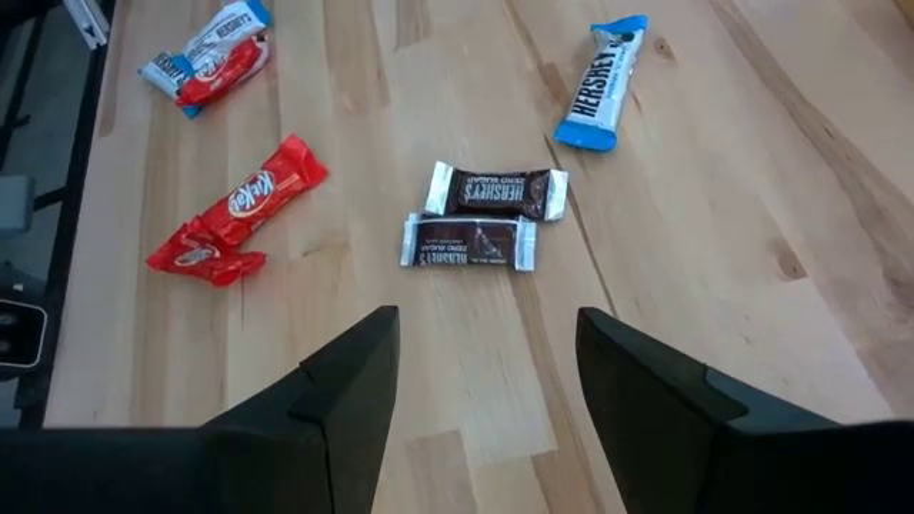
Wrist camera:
[request] how far forward must the claw go to be level with the dark brown candy bar at [529, 193]
[reply] 15.6 cm.
[request] Whether the dark brown candy bar at [529, 193] is to the gripper's right.
[reply] Yep.
